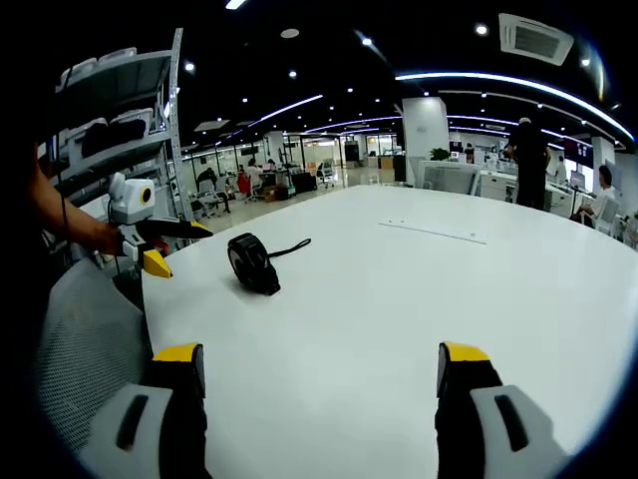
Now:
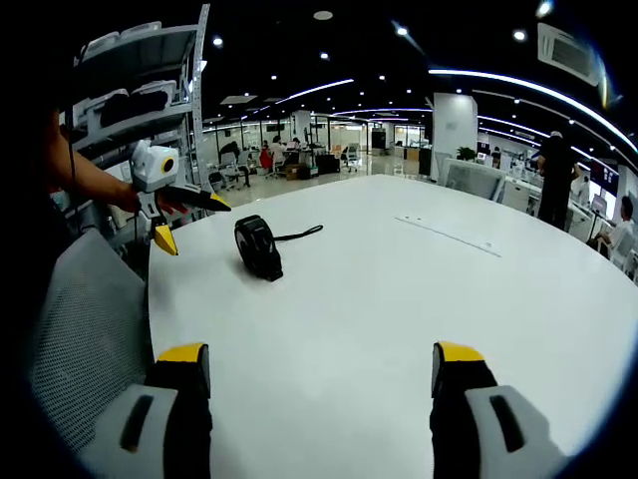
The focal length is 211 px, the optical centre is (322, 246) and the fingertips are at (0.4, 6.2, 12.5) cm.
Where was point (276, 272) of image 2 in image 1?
[273, 285]
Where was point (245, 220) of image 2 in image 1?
[238, 238]
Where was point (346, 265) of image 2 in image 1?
[340, 273]
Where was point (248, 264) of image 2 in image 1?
[244, 281]
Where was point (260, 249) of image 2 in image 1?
[256, 265]
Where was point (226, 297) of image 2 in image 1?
[225, 315]
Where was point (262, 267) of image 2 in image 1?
[259, 283]
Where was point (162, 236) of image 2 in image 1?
[154, 259]
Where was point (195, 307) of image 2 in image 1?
[196, 327]
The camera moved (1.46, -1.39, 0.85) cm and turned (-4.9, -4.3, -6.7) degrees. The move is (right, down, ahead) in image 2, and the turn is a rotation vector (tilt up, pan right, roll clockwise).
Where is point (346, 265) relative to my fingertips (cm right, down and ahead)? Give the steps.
Same point in image 1: (340, 273)
Lens distortion: small
Corrected for the turn = (340, 273) rotated by (4.9, 4.3, 6.7) degrees = (354, 258)
Parallax in x = 354 − 346 = 8 px, too small to triangulate
Depth by eye ≈ 34.9 cm
Right of the camera = (x − centre x) × depth / focal length = (346 − 322) × 34.9 / 211 = 4.0 cm
Down from the camera = (y − centre y) × depth / focal length = (265 − 246) × 34.9 / 211 = 3.1 cm
From the fingertips = (right, down, depth) − fingertips = (4.0, 3.1, 34.9) − (0.4, 6.2, 12.5) = (3.6, -3.1, 22.4) cm
Between the fingers? no
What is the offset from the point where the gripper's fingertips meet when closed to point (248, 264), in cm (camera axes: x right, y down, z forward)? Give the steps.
Same point in image 1: (244, 281)
Lens distortion: too large to triangulate
Depth by eye ≈ 34.3 cm
Right of the camera ≈ -12.5 cm
Down from the camera ≈ 3.1 cm
From the fingertips = (right, down, depth) − fingertips = (-12.5, 3.1, 34.3) − (0.4, 6.2, 12.5) = (-12.9, -3.1, 21.8) cm
Between the fingers? no
